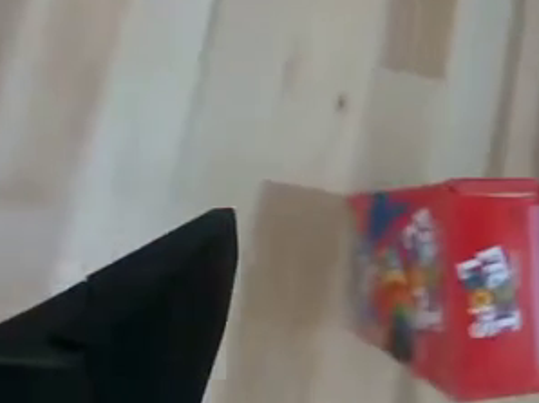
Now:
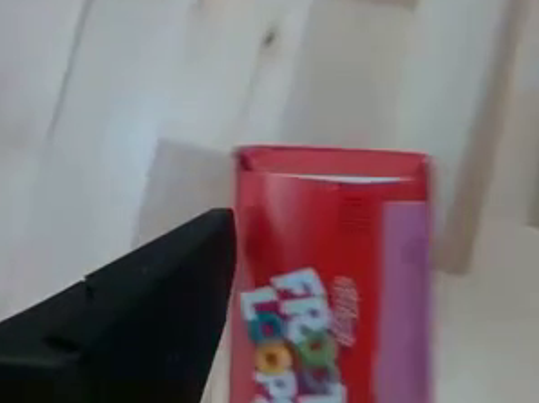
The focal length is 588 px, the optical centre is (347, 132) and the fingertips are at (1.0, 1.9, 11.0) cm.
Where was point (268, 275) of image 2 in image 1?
[473, 252]
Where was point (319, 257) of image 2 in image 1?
[498, 244]
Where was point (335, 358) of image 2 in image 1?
[513, 296]
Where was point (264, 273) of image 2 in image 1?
[470, 251]
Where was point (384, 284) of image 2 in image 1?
[532, 254]
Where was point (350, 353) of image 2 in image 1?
[520, 293]
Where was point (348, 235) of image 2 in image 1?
[513, 226]
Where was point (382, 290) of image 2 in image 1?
[532, 257]
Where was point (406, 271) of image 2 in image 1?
out of view
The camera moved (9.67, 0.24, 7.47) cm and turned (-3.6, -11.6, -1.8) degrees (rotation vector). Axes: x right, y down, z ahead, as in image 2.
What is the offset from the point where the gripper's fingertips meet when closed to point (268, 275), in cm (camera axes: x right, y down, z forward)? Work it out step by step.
Match in image 1: (473, 252)
Lens distortion: small
With the camera's turn undone = (473, 252) rotated by (3.6, 11.6, 1.8) degrees = (599, 227)
Shift in x = 599 - 268 = 331 px
Pixels from centre = 599 - 347 = 252 px
Depth = (focal length × move right - pixels from centre × move ahead) / shift = (588 × 9.67 - 252 × 7.47) / 331 = (5685.96 - 1882.44) / 331 = 3803.52 / 331 = 11.5 cm
Right of the camera = (x - centre x) × depth / focal length = (268 - 347) × 11.5 / 588 = -1.5 cm
Down from the camera = (y - centre y) × depth / focal length = (275 - 132) × 11.5 / 588 = 2.8 cm
From the fingertips = (right, down, depth) - fingertips = (-1.5, 2.8, 11.5) - (1.0, 1.9, 11.0) = (-2.5, 0.9, 0.5) cm
Would the fingertips close on that exact spot? maybe
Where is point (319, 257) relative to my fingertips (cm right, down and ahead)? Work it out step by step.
Match in image 1: (498, 244)
Lens distortion: small
With the camera's turn undone = (498, 244) rotated by (3.6, 11.6, 1.8) degrees = (628, 220)
Shift in x = 628 - 319 = 309 px
Pixels from centre = 628 - 347 = 281 px
Depth = (focal length × move right - pixels from centre × move ahead) / shift = (588 × 9.67 - 281 × 7.47) / 309 = (5685.96 - 2099.07) / 309 = 3586.89 / 309 = 11.6 cm
Right of the camera = (x - centre x) × depth / focal length = (319 - 347) × 11.6 / 588 = -0.6 cm
Down from the camera = (y - centre y) × depth / focal length = (257 - 132) × 11.6 / 588 = 2.5 cm
From the fingertips = (right, down, depth) - fingertips = (-0.6, 2.5, 11.6) - (1.0, 1.9, 11.0) = (-1.6, 0.6, 0.6) cm
Would the fingertips close on that exact spot? yes
